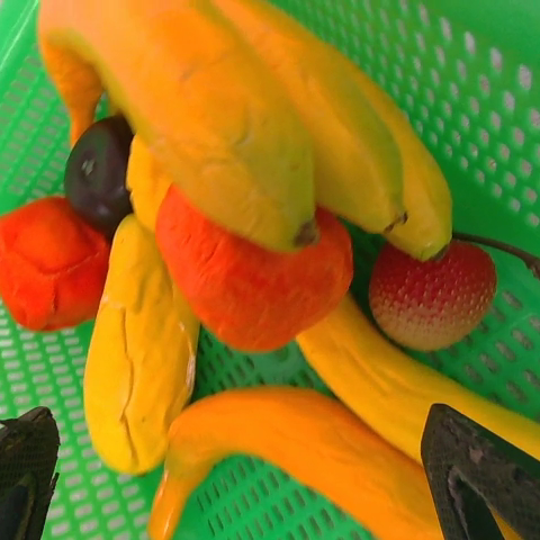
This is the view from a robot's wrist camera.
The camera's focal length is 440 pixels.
Operator: State whether the fingertips appear to the right or left of the dark plum in the image.
A. right B. left
Robot: A
Operator: Given the dark plum, is the strawberry near (430, 295) left or right of it in the image?
A. right B. left
Robot: A
Operator: The dark plum is fixed in place; which horizontal direction should the red-orange fruit near (250, 282) be shifted to reach it?
A. right B. left
Robot: B
Operator: For the dark plum to reach the strawberry near (430, 295), which vertical direction in the image does it need to move?
A. down B. up
Robot: A
Operator: Should the gripper move down or up in the image if it needs to back off from the red-orange fruit near (250, 282)?
A. down B. up
Robot: A
